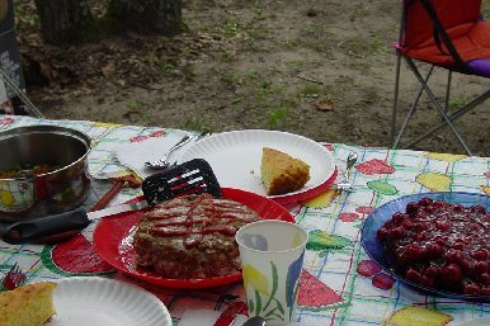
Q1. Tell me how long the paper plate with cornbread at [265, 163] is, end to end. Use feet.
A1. 0.8

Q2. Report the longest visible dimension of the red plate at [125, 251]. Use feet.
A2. 0.8

